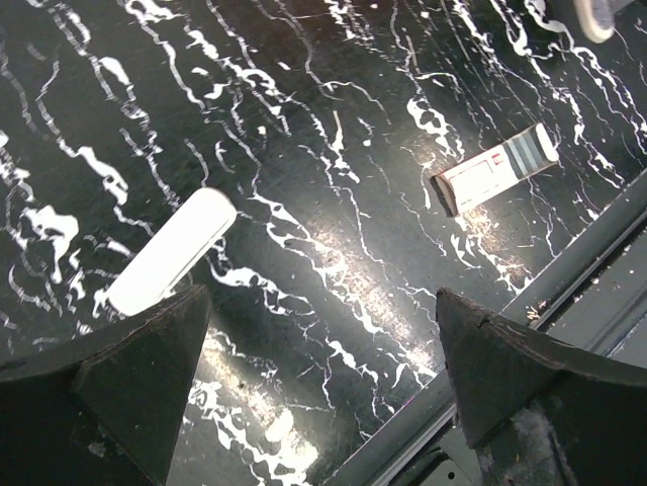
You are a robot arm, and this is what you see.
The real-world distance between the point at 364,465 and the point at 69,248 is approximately 29 centimeters.
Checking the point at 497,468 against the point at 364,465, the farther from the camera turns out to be the point at 364,465.
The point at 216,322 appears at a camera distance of 31 centimeters.
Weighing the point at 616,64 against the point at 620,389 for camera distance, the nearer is the point at 620,389.
